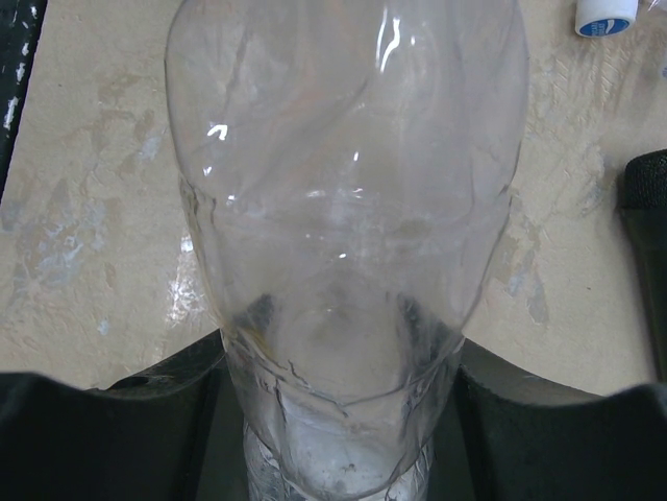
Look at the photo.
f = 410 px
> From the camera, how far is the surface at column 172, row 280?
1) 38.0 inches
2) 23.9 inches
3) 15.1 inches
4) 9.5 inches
4) 9.5 inches
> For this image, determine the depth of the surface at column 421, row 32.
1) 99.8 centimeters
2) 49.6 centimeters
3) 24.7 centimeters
3) 24.7 centimeters
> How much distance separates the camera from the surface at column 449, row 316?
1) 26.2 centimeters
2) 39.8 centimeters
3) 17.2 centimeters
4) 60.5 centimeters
1) 26.2 centimeters
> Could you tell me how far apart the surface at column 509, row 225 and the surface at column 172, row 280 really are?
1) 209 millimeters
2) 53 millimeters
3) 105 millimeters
1) 209 millimeters
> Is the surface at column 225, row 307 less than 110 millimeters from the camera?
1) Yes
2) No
2) No
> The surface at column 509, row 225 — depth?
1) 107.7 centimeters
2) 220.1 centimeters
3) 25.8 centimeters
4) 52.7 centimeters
3) 25.8 centimeters
